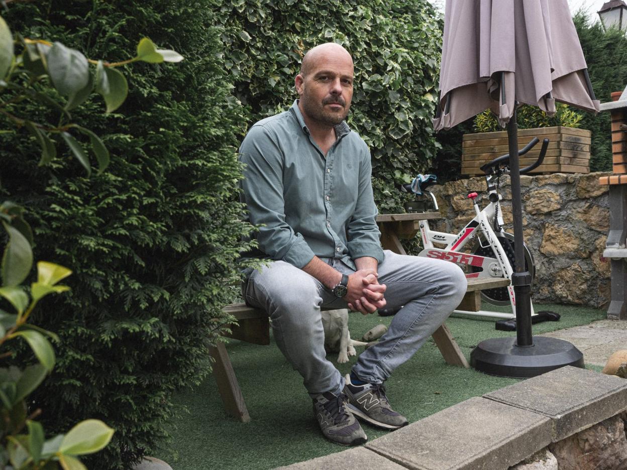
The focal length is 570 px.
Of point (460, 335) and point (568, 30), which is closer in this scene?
point (568, 30)

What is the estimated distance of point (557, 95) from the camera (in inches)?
109

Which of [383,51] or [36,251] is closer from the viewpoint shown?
[36,251]

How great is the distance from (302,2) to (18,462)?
453 centimetres

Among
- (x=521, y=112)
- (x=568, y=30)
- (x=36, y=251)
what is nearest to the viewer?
(x=36, y=251)

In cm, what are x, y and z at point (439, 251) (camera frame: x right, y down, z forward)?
(105, 14, 473)

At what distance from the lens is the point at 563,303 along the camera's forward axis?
496 centimetres

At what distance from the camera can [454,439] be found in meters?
1.76

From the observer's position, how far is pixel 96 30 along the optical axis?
143 centimetres

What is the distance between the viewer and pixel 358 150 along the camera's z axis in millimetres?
2639

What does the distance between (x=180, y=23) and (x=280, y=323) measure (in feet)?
3.41

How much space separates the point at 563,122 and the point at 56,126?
5.03m

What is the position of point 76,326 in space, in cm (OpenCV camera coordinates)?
(-56, 21, 133)

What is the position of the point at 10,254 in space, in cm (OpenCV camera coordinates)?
(-30, 2, 57)

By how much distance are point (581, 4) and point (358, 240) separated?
566 cm

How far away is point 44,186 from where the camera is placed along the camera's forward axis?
1337 millimetres

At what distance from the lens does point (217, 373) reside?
90.4 inches

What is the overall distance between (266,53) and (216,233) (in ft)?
10.4

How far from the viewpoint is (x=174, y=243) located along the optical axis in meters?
1.46

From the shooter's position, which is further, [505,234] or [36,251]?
[505,234]

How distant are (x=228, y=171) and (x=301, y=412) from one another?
1237 mm

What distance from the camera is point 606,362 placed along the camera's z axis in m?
2.92

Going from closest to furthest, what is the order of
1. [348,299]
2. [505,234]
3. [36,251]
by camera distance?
1. [36,251]
2. [348,299]
3. [505,234]
